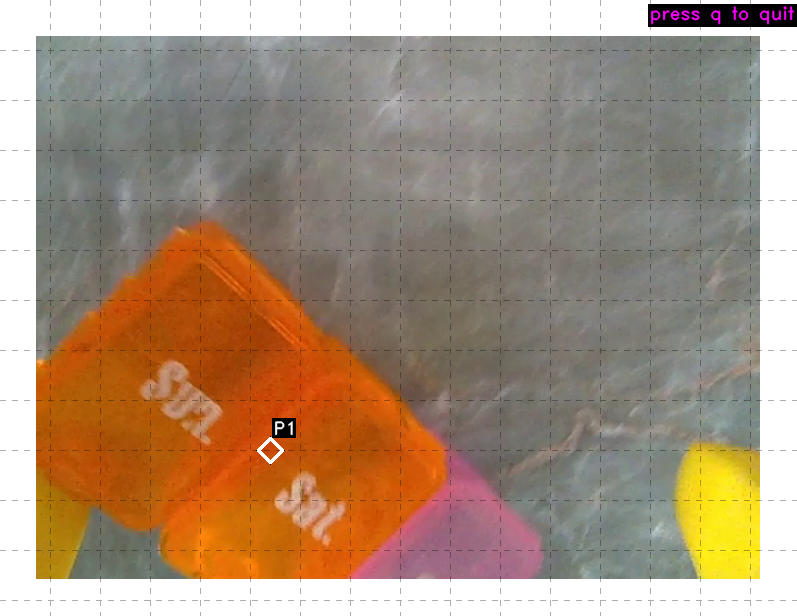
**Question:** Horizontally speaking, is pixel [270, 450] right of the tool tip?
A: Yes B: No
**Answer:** B

